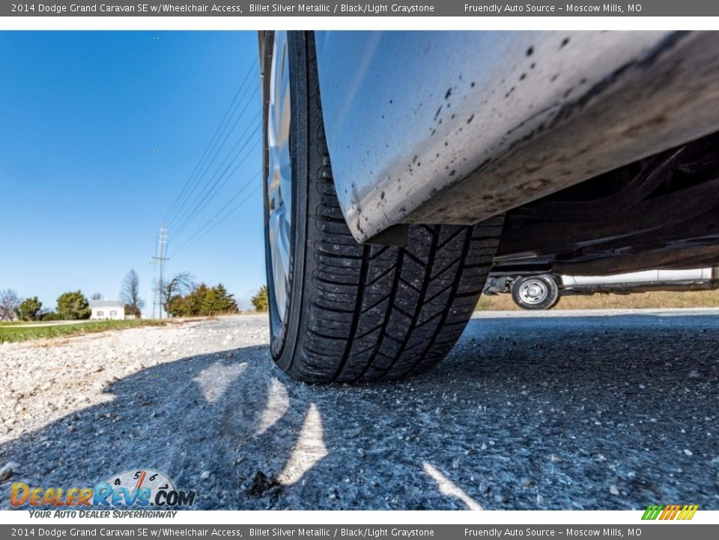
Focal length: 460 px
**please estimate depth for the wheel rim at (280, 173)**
That's 607 millimetres.

